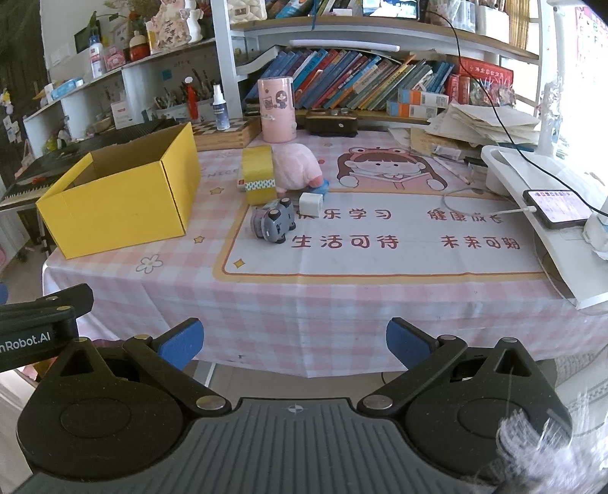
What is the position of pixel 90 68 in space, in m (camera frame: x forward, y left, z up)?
(0.704, 0.781, 0.708)

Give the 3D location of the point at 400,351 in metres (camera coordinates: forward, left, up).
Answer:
(0.109, -0.045, -0.042)

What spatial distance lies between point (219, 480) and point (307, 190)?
0.405 meters

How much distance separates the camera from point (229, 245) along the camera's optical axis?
1.182 feet

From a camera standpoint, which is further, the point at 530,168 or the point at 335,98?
the point at 335,98

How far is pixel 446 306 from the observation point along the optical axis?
26.9 cm

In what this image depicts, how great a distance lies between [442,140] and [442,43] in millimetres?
388

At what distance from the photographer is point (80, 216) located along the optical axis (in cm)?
32.7

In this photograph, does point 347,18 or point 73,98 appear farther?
point 73,98

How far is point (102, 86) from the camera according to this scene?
0.934 metres

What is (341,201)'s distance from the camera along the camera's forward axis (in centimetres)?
42.2

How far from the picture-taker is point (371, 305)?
0.282 m

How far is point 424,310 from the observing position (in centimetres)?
27.6

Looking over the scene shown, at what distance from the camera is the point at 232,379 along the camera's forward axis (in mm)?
936

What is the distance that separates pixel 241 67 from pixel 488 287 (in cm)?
77.9

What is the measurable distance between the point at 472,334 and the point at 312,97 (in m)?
0.742

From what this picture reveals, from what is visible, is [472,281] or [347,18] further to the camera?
[347,18]

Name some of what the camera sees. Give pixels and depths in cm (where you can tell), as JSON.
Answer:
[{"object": "pink cylinder cup", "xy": [276, 110], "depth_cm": 60.3}, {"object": "small grey toy car", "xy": [274, 222], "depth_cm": 33.5}, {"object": "pink plush toy", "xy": [296, 169], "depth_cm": 38.3}, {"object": "open yellow cardboard box", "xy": [118, 198], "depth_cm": 32.5}, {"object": "white cube-shaped charger", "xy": [311, 204], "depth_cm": 38.3}, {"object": "phone", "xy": [557, 208]}]
